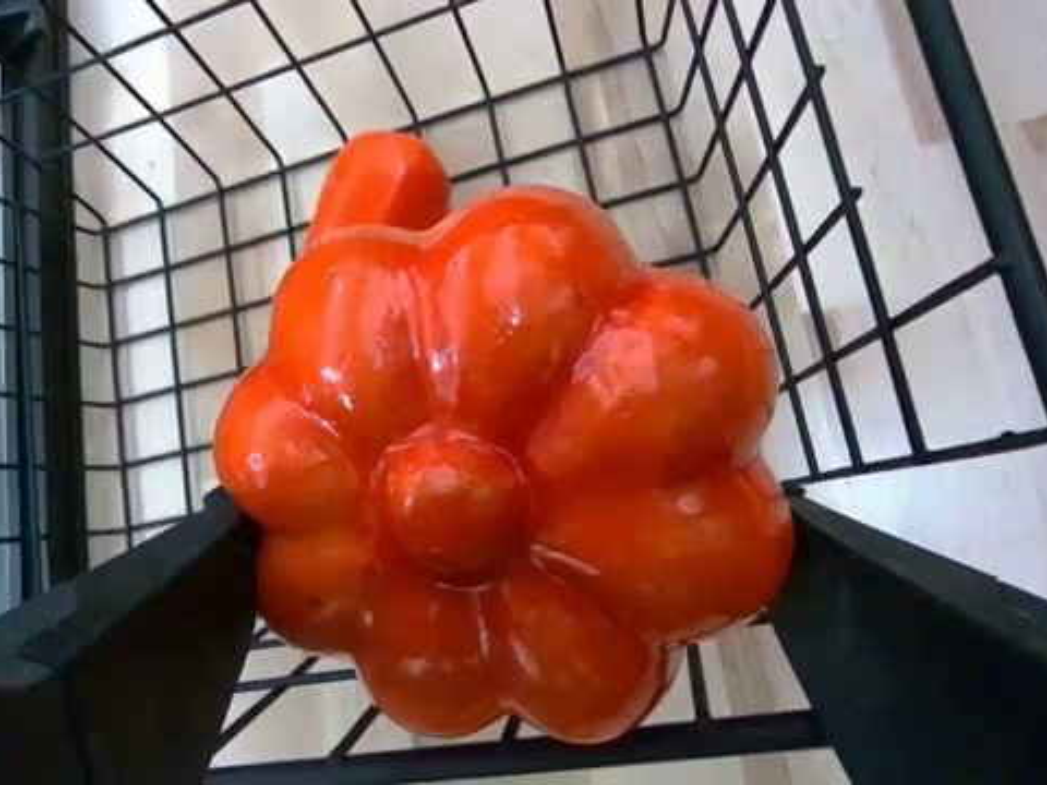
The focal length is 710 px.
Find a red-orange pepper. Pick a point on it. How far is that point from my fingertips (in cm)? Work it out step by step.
Where the fingertips would meet: pixel (514, 523), depth ≈ 11.0 cm
Red-orange pepper: pixel (489, 432), depth ≈ 8.6 cm
Forward = object depth − fingertip depth = 8.6 − 11.0 = -2.4 cm
Right of the fingertips ≈ -0.5 cm
Down from the fingertips ≈ -1.5 cm
Total distance = √(forward² + right² + down²) = √((-2.4)² + (-0.5)² + (-1.5)²) = 2.9 cm
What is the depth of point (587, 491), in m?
0.086
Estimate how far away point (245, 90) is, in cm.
29.2
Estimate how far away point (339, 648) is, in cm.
9.5
